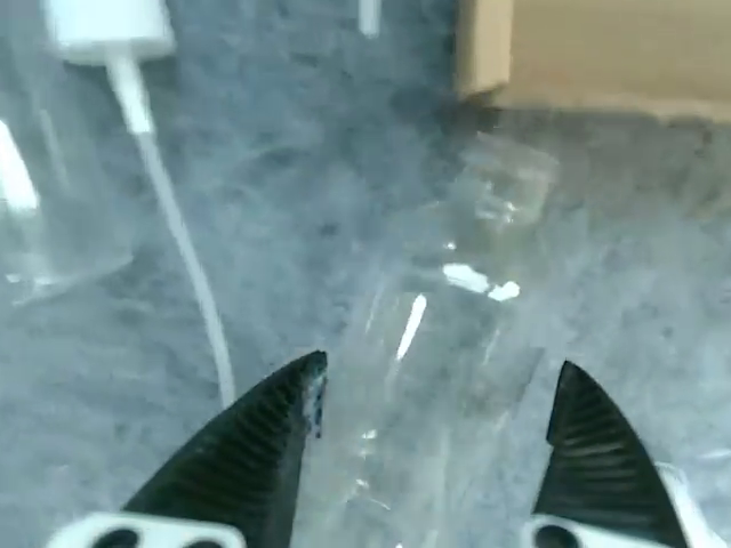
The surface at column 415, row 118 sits 11.8cm from the camera.
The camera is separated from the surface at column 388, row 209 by 12.5cm.
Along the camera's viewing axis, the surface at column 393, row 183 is 12.3cm out.
